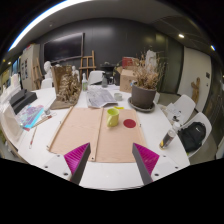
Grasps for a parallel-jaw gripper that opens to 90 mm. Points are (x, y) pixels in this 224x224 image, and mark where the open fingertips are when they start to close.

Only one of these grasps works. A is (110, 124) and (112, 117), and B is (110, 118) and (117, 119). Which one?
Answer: A

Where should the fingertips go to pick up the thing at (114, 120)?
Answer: [[105, 117], [119, 117]]

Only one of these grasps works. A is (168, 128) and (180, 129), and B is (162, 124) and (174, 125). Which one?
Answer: A

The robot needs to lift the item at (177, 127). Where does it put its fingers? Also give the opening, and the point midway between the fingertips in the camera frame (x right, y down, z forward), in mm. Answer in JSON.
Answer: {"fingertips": [[170, 126], [178, 133]], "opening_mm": 63, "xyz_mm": [311, 92, 350]}

